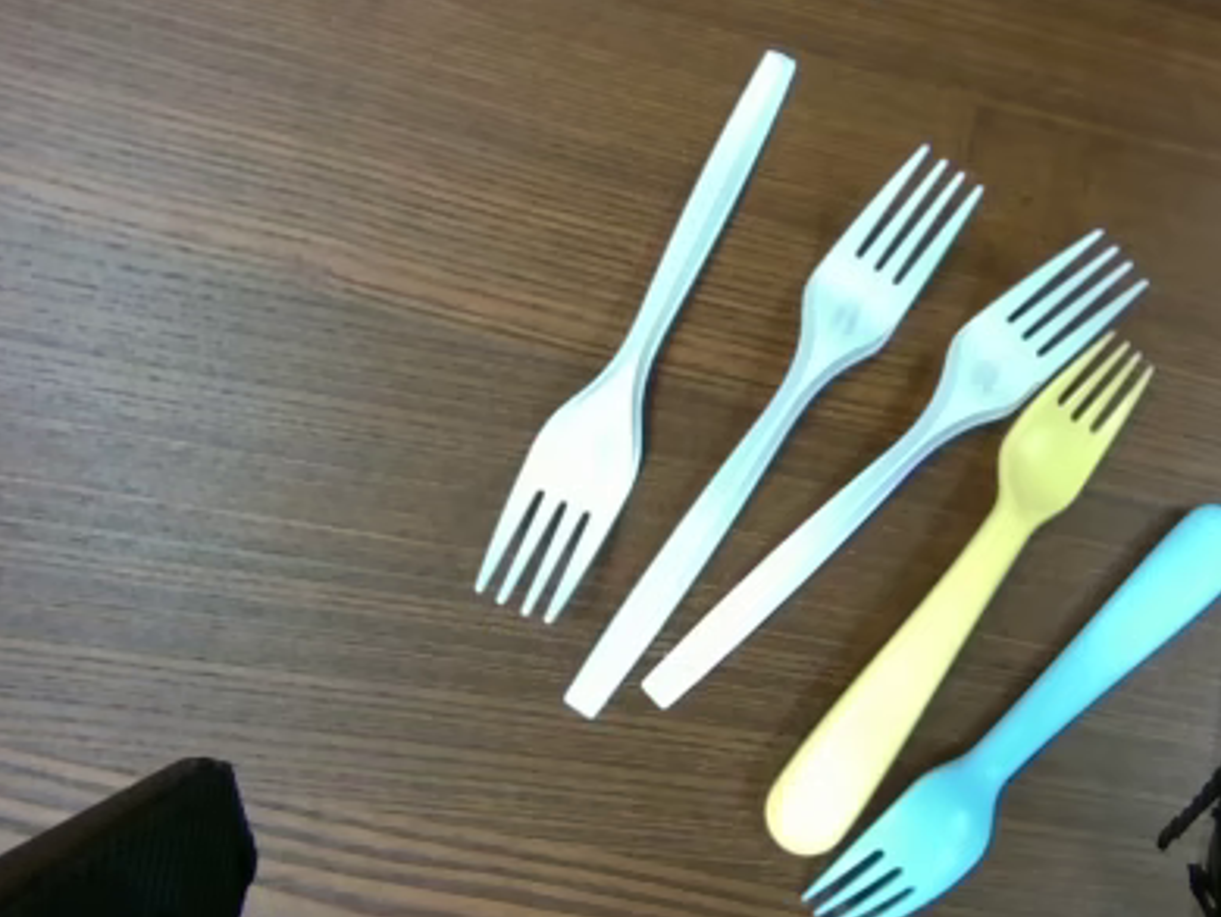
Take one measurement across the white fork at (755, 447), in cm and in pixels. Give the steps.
Actual span: about 17.9 cm
Endpoints: (579, 712), (946, 163)
Apparent span = sqrt((946 - 579)^2 + (712 - 163)^2) = 660 px
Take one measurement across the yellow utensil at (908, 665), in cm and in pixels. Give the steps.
Actual span: about 16.5 cm
Endpoints: (786, 848), (1123, 343)
Apparent span = sqrt((1123 - 786)^2 + (848 - 343)^2) = 607 px
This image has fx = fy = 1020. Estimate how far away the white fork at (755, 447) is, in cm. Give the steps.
Distance = focal length * actual span / apparent span = 1020 * 17.9 / 660 = 27.7 cm
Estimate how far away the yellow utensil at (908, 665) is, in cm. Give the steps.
Distance = focal length * actual span / apparent span = 1020 * 16.5 / 607 = 27.7 cm
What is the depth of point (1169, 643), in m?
0.280
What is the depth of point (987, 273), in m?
0.285
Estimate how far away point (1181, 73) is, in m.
0.306
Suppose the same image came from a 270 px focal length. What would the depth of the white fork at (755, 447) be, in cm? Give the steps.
Distance = focal length * actual span / apparent span = 270 * 17.9 / 660 = 7.3 cm
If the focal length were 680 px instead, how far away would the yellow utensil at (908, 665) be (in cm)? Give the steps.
Distance = focal length * actual span / apparent span = 680 * 16.5 / 607 = 18.5 cm
